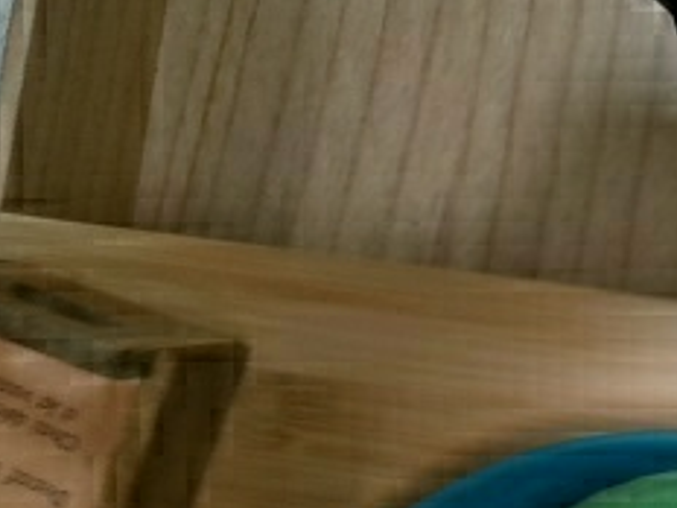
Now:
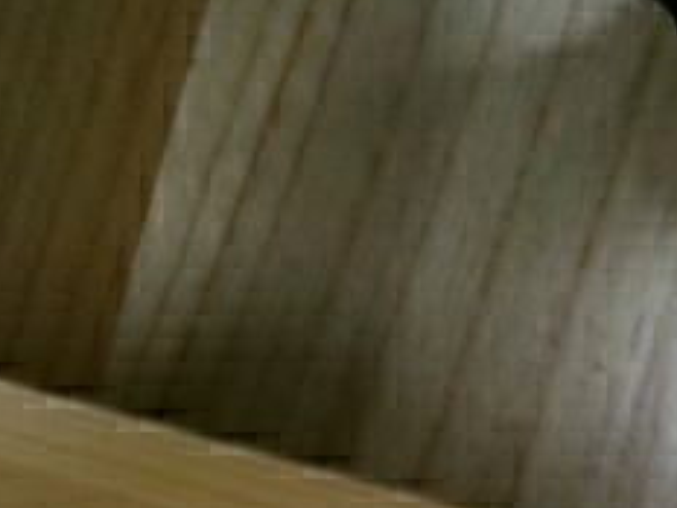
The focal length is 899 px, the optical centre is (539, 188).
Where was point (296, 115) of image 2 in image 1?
[225, 96]
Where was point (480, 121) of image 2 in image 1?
[336, 90]
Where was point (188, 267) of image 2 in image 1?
[170, 191]
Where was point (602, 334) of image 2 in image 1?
[415, 205]
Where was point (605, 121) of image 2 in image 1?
[408, 85]
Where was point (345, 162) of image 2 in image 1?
[258, 121]
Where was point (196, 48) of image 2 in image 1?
[159, 59]
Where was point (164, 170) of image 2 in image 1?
[148, 135]
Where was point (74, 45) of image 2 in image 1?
[97, 68]
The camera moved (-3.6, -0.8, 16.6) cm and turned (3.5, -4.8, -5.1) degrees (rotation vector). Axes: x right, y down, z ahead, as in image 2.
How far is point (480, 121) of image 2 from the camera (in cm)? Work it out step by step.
In image 1: (336, 90)
Lens distortion: small
With the camera's turn undone = (336, 90) rotated by (-3.5, 4.8, 5.1) degrees = (421, 132)
Shift in x = 421 − 480 = -59 px
Pixels from centre = 421 − 539 = -118 px
Depth = (focal length × move right − pixels from centre × move ahead) ÷ shift = (899 × (-3.6) − (-118) × 16.6) ÷ (-59) = (-3236.4 − (-1958.8)) ÷ (-59) = -1277.6 ÷ (-59) = 21.7 cm
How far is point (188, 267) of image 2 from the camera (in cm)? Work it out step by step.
In image 1: (170, 191)
Lens distortion: small
With the camera's turn undone = (170, 191) rotated by (-3.5, 4.8, 5.1) degrees = (254, 216)
Shift in x = 254 − 188 = 66 px
Pixels from centre = 254 − 539 = -285 px
Depth = (focal length × move right − pixels from centre × move ahead) ÷ shift = (899 × (-3.6) − (-285) × 16.6) ÷ 66 = (-3236.4 − (-4731)) ÷ 66 = 1494.6 ÷ 66 = 22.6 cm
